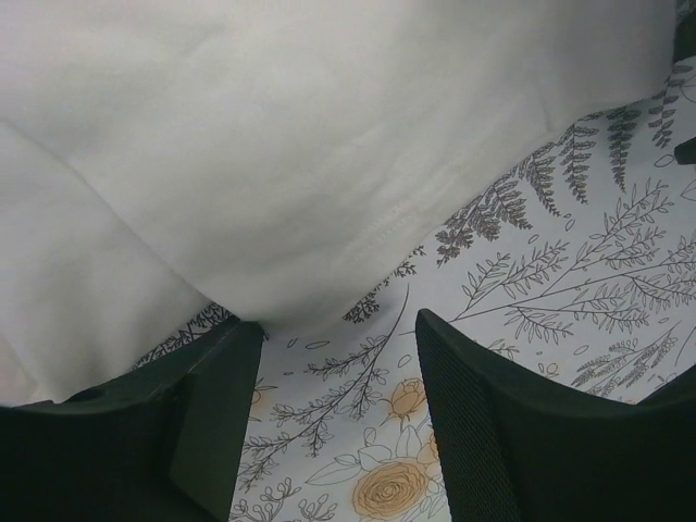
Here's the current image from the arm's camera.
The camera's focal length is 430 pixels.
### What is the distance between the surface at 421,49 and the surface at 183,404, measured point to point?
10.9 cm

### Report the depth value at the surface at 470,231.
16.0 cm

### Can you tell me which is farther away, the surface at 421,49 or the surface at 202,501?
the surface at 421,49

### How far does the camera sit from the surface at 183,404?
7.8 cm

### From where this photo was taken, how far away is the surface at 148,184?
11.1 cm

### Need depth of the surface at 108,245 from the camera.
11.9 cm

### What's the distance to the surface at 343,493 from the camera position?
19.9 cm

